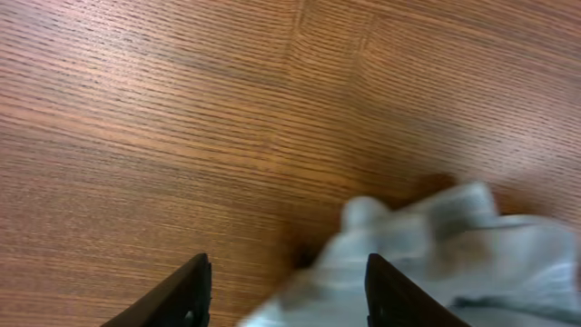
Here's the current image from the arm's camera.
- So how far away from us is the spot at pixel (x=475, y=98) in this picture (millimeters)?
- The camera is 168 millimeters from the spot at pixel (x=475, y=98).
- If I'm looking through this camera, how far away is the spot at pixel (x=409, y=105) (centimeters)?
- Roughly 16.4 centimeters.
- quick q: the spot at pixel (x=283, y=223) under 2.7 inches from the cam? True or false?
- false
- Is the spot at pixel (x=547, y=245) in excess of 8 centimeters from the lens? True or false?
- true
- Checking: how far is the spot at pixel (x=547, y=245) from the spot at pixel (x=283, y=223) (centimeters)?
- 17.1 centimeters
